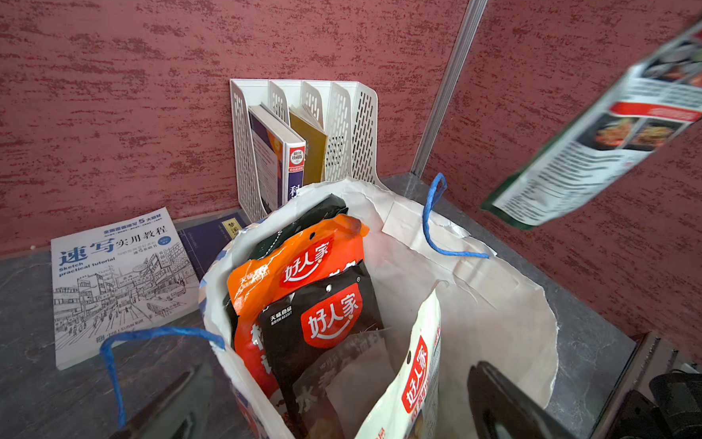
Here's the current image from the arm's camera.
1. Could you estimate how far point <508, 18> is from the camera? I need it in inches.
Approximately 28.5 in.
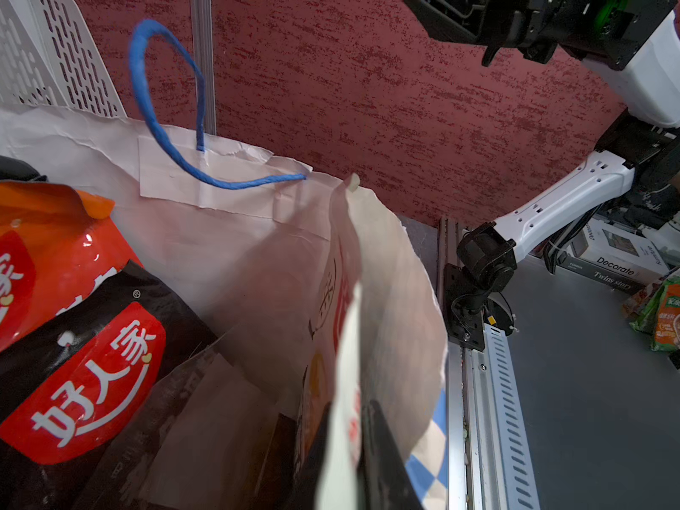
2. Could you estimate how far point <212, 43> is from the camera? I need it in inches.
Approximately 29.4 in.
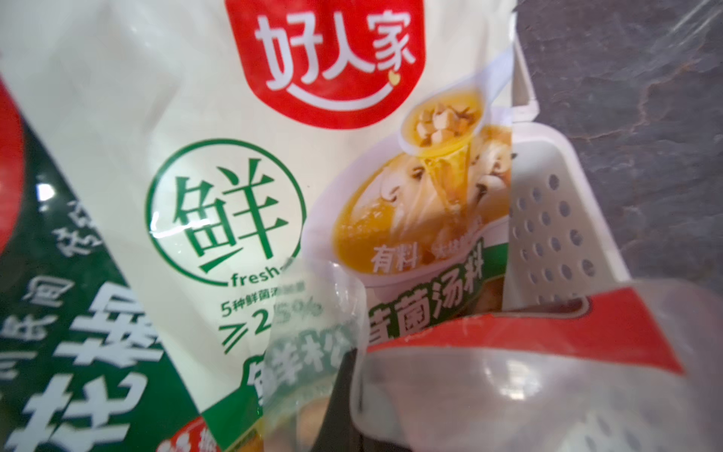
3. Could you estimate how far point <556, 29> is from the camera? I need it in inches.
Approximately 9.7 in.
